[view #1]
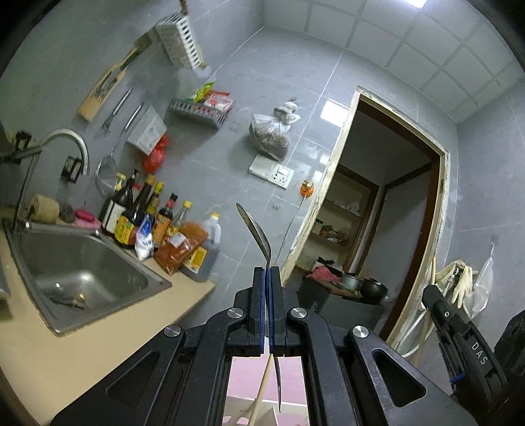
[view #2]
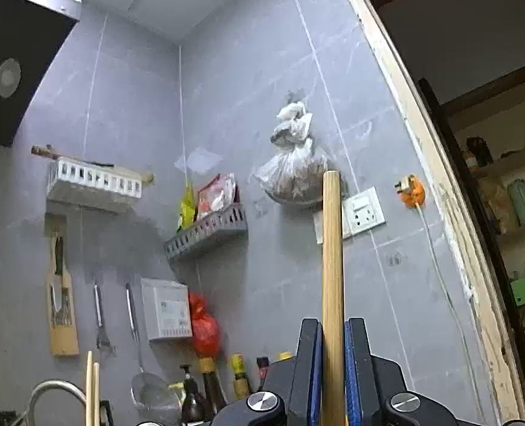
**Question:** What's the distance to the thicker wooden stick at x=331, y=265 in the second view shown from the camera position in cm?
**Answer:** 12.3 cm

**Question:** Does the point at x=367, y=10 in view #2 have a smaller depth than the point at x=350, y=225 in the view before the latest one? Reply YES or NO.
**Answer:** YES

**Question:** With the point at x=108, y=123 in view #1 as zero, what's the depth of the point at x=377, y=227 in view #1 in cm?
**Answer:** 134.9 cm

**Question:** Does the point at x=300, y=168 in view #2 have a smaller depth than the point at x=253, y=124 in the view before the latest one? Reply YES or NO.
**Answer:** NO

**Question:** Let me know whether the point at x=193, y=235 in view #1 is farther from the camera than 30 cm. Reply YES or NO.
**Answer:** YES

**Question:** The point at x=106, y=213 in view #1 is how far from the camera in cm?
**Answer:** 56.4 cm

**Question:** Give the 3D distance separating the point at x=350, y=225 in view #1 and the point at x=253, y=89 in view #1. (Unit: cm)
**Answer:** 181.6 cm

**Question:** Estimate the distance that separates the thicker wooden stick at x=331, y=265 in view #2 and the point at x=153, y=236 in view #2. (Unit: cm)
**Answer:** 102.2 cm

